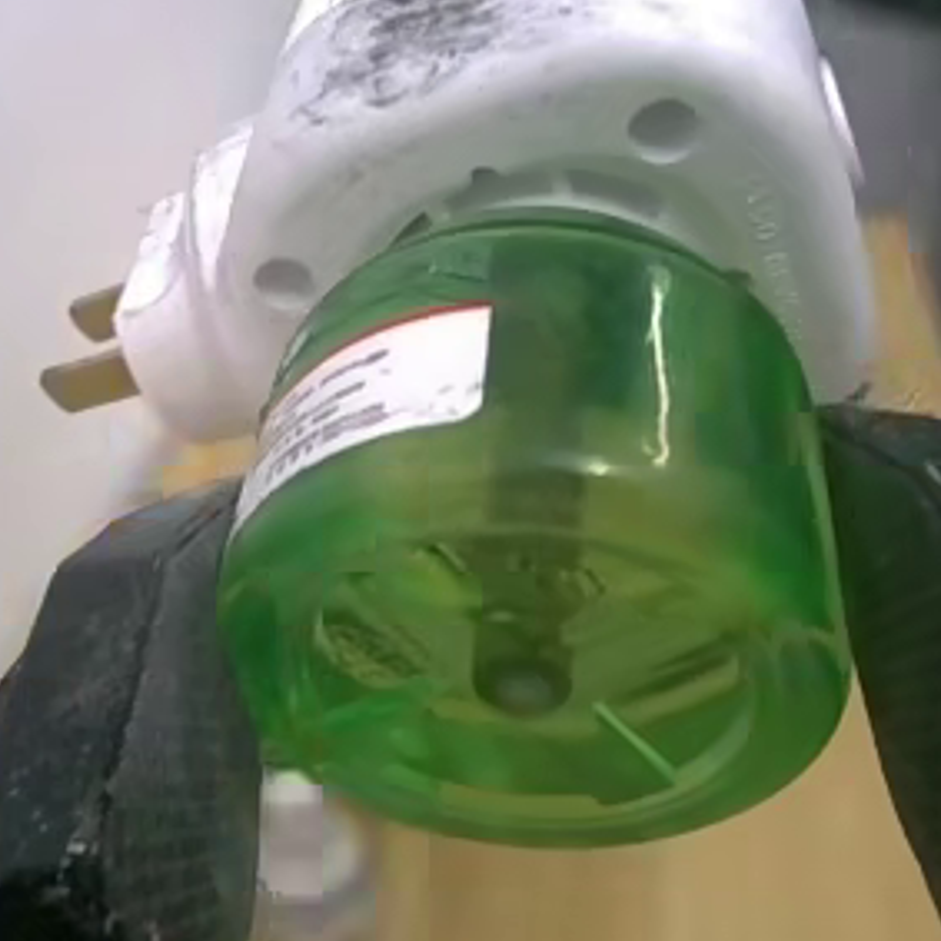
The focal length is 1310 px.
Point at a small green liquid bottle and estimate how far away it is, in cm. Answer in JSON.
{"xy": [537, 610], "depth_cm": 8.1}
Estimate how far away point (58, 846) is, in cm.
6.1
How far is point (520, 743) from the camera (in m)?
0.09
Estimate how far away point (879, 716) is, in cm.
8.7
